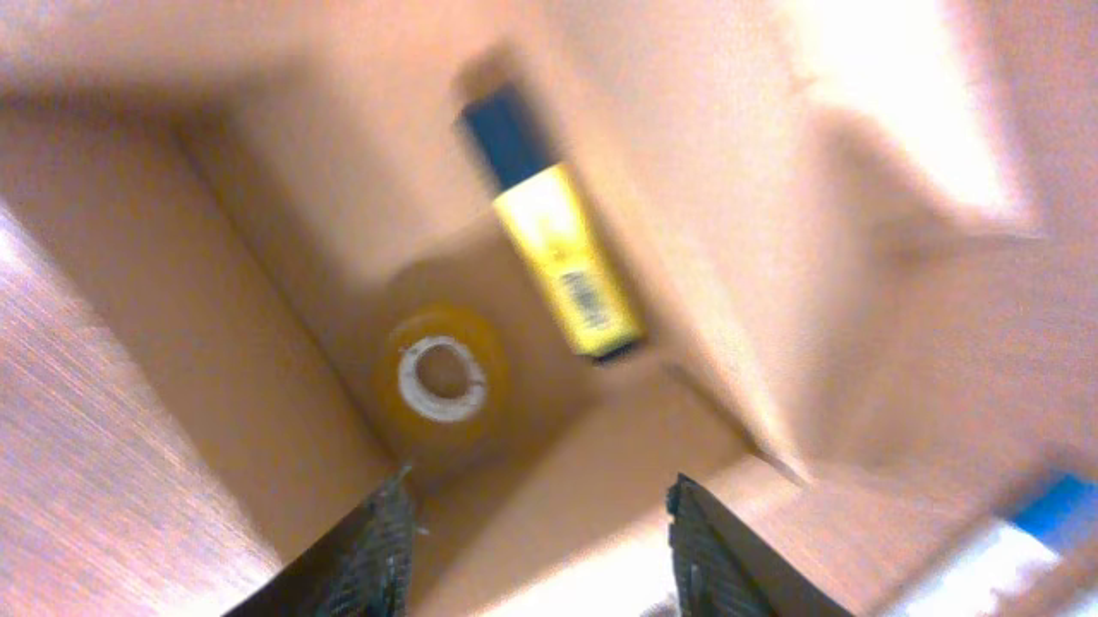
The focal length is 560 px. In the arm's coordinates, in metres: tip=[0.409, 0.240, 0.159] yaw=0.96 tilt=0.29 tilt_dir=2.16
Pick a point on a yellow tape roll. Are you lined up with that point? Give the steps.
Yellow tape roll: pixel (443, 362)
Spot straight below the gripper: (509, 331)
Gap right in the picture ≈ -0.029 m
Gap up in the picture ≈ -0.013 m
Picture right, in the arm's axes = (cos(yaw), sin(yaw)) = (cos(0.96), sin(0.96)) = (0.574, 0.819)
Picture up, in the arm's axes = (-sin(yaw), cos(yaw)) = (-0.819, 0.574)
Move = gap right × picture right + gap up × picture up = -0.029 × (0.574, 0.819) + (-0.013) × (-0.819, 0.574) = (-0.006, -0.031) m
Target = tip + move = (0.409, 0.240) + (-0.006, -0.031) = (0.403, 0.209) m
Distance to move = √((-0.006)² + (-0.031)²) = 0.032 m
Lined up (within 0.02 m)? 0.032 ≥ 0.02, so no
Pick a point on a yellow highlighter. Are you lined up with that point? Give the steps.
Yellow highlighter: pixel (539, 208)
Spot straight below the gripper: (509, 331)
Gap right in the picture ≈ 0.011 m
Gap up in the picture ≈ 0.052 m
Picture right, in the arm's axes = (cos(yaw), sin(yaw)) = (cos(0.96), sin(0.96)) = (0.574, 0.819)
Picture up, in the arm's axes = (-sin(yaw), cos(yaw)) = (-0.819, 0.574)
Move = gap right × picture right + gap up × picture up = 0.011 × (0.574, 0.819) + 0.052 × (-0.819, 0.574) = (-0.036, 0.039) m
Target = tip + move = (0.409, 0.240) + (-0.036, 0.039) = (0.373, 0.279) m
Distance to move = √((-0.036)² + 0.039²) = 0.053 m
Lined up (within 0.02 m)? 0.053 ≥ 0.02, so no
